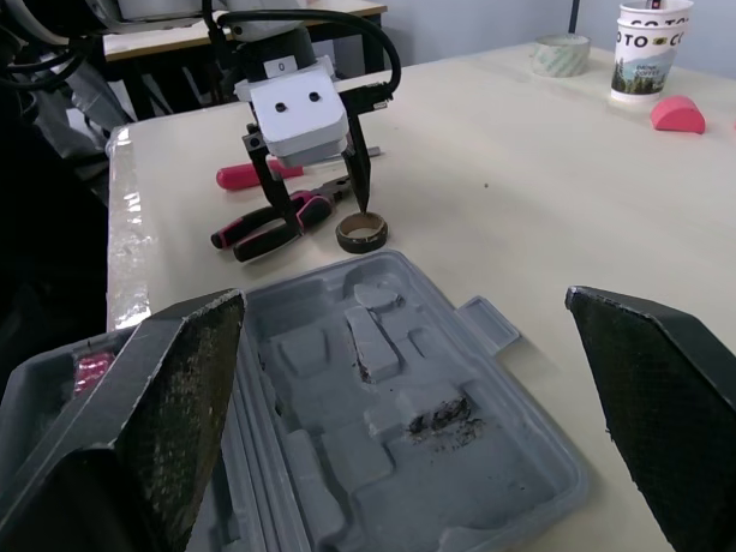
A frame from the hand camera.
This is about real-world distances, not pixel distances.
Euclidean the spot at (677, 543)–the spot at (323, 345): 225 mm
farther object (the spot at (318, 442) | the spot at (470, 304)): the spot at (470, 304)
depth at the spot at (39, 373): 272 mm
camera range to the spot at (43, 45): 301 mm
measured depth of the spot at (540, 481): 204 mm
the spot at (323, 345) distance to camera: 282 mm
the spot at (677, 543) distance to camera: 69 mm
